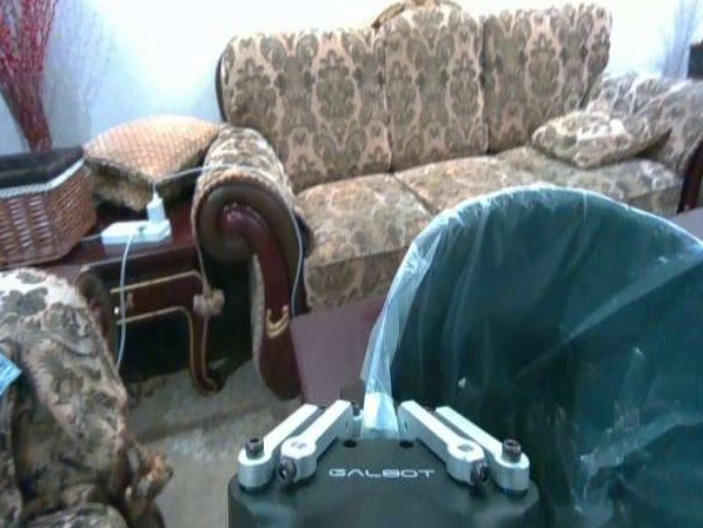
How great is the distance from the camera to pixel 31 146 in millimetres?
1618

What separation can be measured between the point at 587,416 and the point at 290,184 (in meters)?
1.528

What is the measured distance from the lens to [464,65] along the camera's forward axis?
6.306ft

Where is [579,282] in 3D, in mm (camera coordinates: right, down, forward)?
(171, 10, 286)

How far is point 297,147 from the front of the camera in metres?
1.764

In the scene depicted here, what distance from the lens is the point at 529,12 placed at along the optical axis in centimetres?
197.4

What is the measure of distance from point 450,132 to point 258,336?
121.5cm

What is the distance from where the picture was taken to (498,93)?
6.494 feet

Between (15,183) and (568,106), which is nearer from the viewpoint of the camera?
(15,183)

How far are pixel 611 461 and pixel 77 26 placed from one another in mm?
2220

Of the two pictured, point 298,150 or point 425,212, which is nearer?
point 425,212

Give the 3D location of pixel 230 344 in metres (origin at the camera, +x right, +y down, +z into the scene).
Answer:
(-0.481, 0.239, 1.513)

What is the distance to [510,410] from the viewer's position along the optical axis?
1.088 feet

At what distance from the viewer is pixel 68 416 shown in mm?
648

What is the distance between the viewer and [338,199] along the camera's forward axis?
1.625 metres

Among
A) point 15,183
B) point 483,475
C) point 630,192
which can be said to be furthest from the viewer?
point 630,192

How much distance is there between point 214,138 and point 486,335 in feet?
5.266

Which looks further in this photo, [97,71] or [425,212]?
[97,71]

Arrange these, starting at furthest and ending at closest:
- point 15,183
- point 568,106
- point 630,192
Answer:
point 568,106
point 630,192
point 15,183

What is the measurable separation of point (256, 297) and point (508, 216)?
3.973 ft

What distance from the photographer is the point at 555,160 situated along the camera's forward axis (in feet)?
5.913

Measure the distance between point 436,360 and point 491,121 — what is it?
6.348 ft

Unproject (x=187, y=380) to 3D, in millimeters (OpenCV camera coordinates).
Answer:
(-682, 362, 1584)
